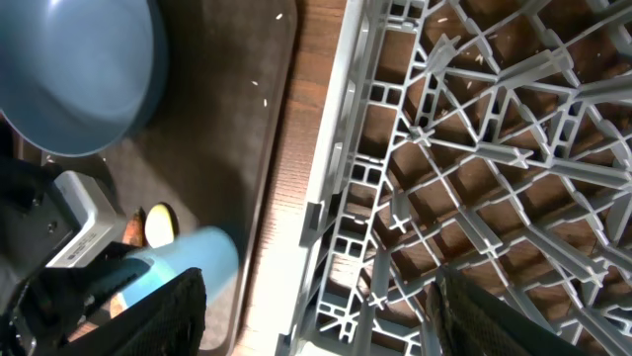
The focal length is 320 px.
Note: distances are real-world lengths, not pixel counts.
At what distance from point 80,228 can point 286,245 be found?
0.182 meters

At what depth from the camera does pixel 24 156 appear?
383 millimetres

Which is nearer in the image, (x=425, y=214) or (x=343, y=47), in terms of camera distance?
(x=343, y=47)

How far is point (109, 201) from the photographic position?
7.47 inches

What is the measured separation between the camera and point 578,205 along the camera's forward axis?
0.238 metres

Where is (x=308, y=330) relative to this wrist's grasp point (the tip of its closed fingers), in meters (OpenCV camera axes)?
(-0.004, 0.101, 0.187)

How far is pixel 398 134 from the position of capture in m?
0.261

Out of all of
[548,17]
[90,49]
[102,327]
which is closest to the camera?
[102,327]

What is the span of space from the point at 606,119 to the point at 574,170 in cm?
4.1

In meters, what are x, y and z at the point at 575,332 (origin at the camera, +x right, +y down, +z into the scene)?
(0.204, 0.121, 0.247)

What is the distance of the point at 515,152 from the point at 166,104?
1.046ft

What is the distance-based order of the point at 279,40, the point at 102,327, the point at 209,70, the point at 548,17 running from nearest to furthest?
the point at 102,327 < the point at 548,17 < the point at 279,40 < the point at 209,70

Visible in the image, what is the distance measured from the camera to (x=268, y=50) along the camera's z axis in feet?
0.954

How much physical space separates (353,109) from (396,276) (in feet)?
0.490

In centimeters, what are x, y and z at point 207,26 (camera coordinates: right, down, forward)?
(-9.9, -14.2, 30.2)

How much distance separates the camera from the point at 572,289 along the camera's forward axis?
239 millimetres

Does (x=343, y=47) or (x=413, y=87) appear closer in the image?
(x=343, y=47)

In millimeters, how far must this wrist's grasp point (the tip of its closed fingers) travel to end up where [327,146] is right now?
110

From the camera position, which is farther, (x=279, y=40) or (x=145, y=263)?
(x=279, y=40)

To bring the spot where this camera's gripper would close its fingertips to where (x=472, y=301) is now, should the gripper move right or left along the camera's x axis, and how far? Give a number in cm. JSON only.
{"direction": "right", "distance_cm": 3.8}

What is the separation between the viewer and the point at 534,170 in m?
0.241

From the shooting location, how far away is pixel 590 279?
0.562 ft

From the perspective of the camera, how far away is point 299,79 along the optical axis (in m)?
0.290

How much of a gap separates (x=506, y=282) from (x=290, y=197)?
0.638ft

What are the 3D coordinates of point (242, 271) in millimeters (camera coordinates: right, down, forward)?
(-72, 97, 327)

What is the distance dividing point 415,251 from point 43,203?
10.44 inches

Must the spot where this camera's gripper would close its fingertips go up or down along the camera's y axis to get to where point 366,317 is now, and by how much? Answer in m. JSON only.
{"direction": "down", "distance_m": 0.085}
